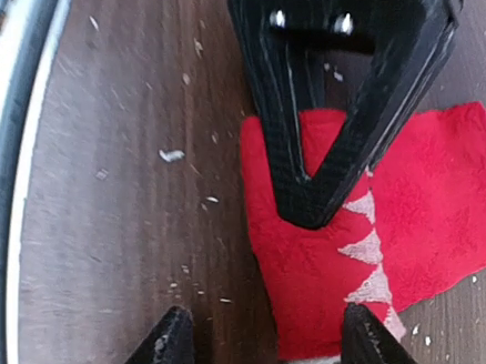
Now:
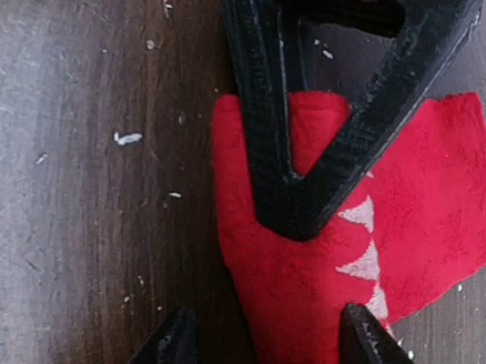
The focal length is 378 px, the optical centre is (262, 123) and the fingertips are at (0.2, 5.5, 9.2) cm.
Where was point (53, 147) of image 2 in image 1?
[111, 163]
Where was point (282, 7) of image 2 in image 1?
[288, 42]
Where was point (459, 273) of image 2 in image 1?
[469, 266]
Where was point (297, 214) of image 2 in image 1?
[309, 208]
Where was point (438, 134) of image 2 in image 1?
[443, 141]
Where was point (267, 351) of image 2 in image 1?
[286, 326]
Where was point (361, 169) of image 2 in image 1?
[356, 167]
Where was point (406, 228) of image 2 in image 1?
[413, 224]
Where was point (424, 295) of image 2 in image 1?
[433, 284]
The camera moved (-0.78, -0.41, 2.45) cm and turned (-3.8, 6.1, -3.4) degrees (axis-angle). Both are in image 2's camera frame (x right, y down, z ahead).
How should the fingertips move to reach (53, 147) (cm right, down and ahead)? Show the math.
Same point in image 1: (111, 163)
Lens distortion: noticeable, but triangulation still works here
Corrected for the turn = (111, 163) rotated by (3.8, -6.1, 3.4) degrees = (61, 129)
Disparity in y = 129 - 147 = -18 px
Pixels from centre = 129 - 123 = 6 px
Depth = (focal length * move down - pixels from centre * move ahead) / disparity = (378 * (-0.41) - 6 * 2.45) / (-18) = (-154.98 - 14.7) / (-18) = -169.68 / (-18) = 9.4 cm
Right of the camera ~ -5.8 cm
Down from the camera ~ 0.7 cm
Offset = (right, down, depth) - fingertips = (-5.8, 0.7, 9.4) - (0.2, 5.5, 9.2) = (-6.0, -4.8, 0.2) cm
Between the fingers? no
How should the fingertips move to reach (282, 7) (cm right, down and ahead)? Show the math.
Same point in image 1: (288, 42)
Lens distortion: small
Corrected for the turn = (288, 42) rotated by (3.8, -6.1, 3.4) degrees = (253, 16)
Disparity in x = 253 - 282 = -29 px
Pixels from centre = 253 - 262 = -9 px
Depth = (focal length * move right - pixels from centre * move ahead) / disparity = (378 * (-0.78) - (-9) * 2.45) / (-29) = (-294.84 - (-22.05)) / (-29) = -272.79 / (-29) = 9.4 cm
Right of the camera = (x - centre x) * depth / focal length = (282 - 262) * 9.4 / 378 = 0.5 cm
Down from the camera = (y - centre y) * depth / focal length = (7 - 123) * 9.4 / 378 = -2.9 cm
Offset = (right, down, depth) - fingertips = (0.5, -2.9, 9.4) - (0.2, 5.5, 9.2) = (0.3, -8.4, 0.2) cm
Between the fingers? no
